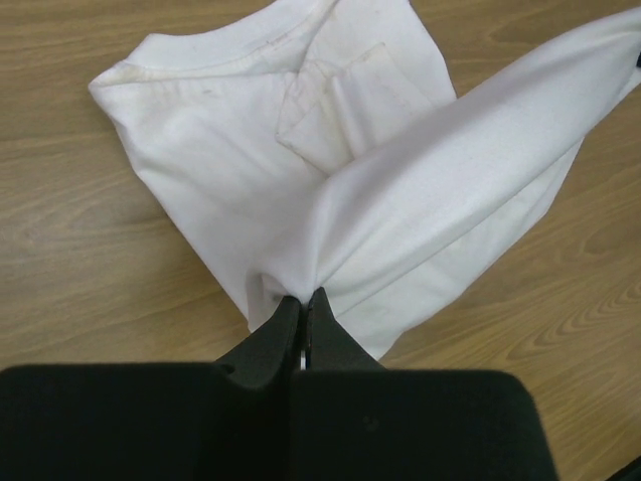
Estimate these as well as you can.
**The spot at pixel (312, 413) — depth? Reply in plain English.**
About 1.2 inches.

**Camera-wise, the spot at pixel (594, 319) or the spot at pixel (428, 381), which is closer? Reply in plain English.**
Pretty sure it's the spot at pixel (428, 381).

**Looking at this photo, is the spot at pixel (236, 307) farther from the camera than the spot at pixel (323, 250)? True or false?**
true

